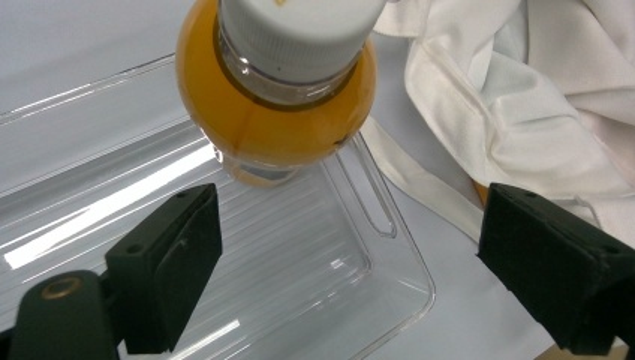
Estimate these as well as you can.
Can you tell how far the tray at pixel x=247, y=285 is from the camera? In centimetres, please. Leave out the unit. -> 21.7
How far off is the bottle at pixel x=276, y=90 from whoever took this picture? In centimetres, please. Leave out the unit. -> 7.4
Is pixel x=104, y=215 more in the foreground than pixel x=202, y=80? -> Nope.
